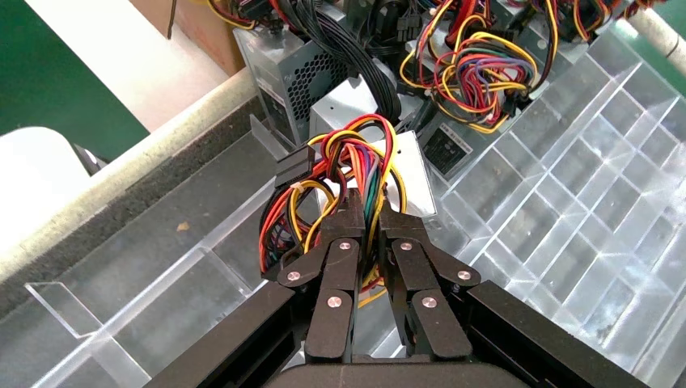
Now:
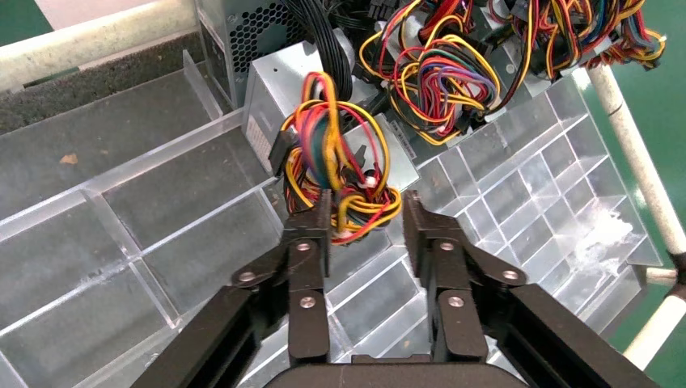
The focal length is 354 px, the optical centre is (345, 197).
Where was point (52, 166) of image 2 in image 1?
[172, 235]
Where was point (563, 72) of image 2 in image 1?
[598, 31]
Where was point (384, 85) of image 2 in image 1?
[428, 93]
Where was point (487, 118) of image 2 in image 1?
[532, 96]
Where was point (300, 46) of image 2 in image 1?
[347, 82]
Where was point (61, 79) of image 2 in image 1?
[164, 165]
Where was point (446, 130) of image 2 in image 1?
[494, 117]
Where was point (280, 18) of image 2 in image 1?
[324, 65]
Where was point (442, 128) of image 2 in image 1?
[491, 116]
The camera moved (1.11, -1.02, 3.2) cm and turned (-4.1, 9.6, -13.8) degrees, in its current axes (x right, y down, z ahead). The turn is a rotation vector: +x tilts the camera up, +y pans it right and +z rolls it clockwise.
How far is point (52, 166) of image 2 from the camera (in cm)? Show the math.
Same point in image 1: (172, 235)
Lens distortion: small
Corrected for the turn = (172, 235) rotated by (4.1, -9.6, 13.8) degrees = (90, 158)
Parallax in x = 90 − 52 = 38 px
Pixels from centre = 90 − 345 = -255 px
Depth = (focal length × move right − pixels from centre × move ahead) ÷ parallax = (354 × 1.11 − (-255) × 3.2) ÷ 38 = (392.94 − (-816)) ÷ 38 = 1208.94 ÷ 38 = 31.8 cm
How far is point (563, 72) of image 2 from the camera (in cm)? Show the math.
Same point in image 1: (598, 31)
Lens distortion: small
Corrected for the turn = (598, 31) rotated by (4.1, -9.6, 13.8) degrees = (555, 73)
Parallax in x = 555 − 563 = -8 px, too small to triangulate
Estimated depth ≈ 34.9 cm
